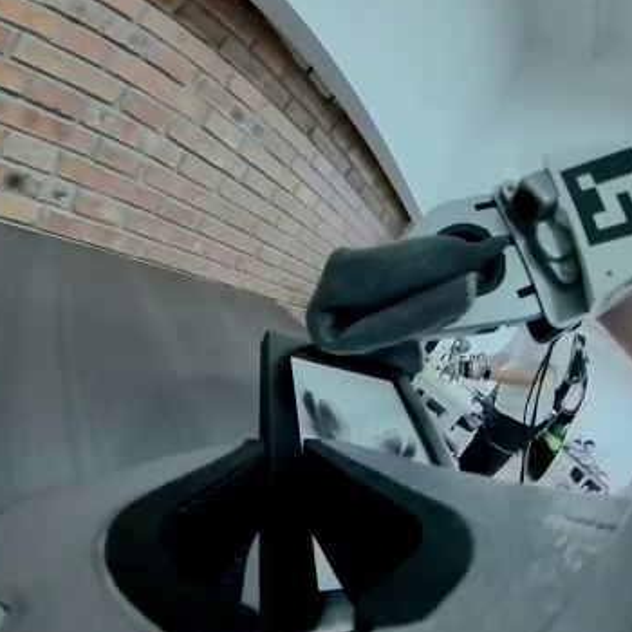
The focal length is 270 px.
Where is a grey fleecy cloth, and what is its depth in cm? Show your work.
Position in the image: (378, 298)
Edges: (314, 293), (472, 302)
Size in the image = √((472 − 314)² + (302 − 293)²) = 158 px
Real size ≈ 9.6 cm
Depth = focal length × real size ÷ size in the image = 270 × 9.6 ÷ 158 = 16.4 cm
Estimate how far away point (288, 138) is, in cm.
73.6
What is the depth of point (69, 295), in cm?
36.5
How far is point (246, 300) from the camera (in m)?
0.862
